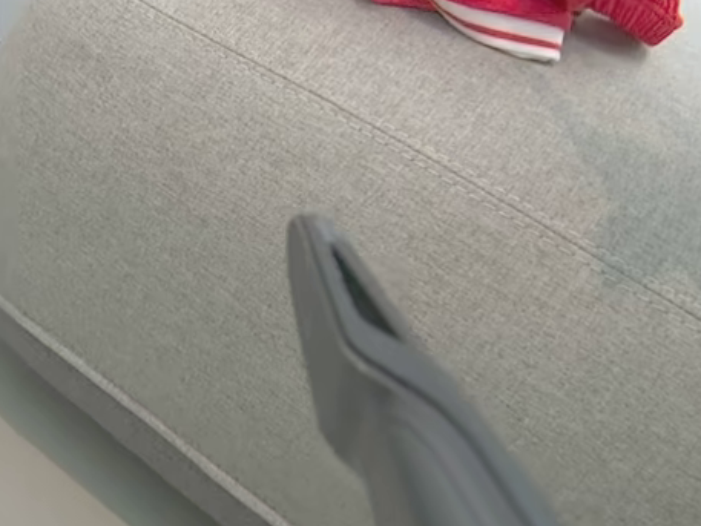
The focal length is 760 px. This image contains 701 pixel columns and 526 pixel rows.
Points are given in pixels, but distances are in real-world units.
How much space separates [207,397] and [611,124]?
0.233m

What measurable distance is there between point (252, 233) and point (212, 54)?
88 mm

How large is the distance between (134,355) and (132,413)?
0.045 metres

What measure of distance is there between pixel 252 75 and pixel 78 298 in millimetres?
161

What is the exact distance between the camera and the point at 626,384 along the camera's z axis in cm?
33.9

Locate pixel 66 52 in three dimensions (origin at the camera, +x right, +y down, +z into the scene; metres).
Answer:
(-0.140, -0.108, 0.355)

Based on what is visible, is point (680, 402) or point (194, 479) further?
point (194, 479)

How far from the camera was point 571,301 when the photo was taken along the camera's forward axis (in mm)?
338

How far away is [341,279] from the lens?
0.098 meters

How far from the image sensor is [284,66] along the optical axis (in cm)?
34.8

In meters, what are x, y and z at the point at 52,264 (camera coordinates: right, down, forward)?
(-0.163, 0.003, 0.398)

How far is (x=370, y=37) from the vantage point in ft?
1.205

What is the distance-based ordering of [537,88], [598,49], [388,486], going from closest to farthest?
[388,486], [537,88], [598,49]

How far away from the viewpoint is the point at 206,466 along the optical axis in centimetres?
42.4

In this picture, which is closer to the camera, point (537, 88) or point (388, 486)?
point (388, 486)

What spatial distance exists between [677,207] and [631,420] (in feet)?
0.302

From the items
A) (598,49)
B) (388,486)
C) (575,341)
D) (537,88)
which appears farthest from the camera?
(598,49)

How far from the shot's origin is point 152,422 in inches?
16.80

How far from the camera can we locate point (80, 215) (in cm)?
37.5

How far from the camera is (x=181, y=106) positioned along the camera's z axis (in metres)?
0.344

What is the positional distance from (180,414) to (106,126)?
16.6cm

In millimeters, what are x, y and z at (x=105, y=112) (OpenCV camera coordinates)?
(-117, -74, 351)

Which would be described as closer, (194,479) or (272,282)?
(272,282)
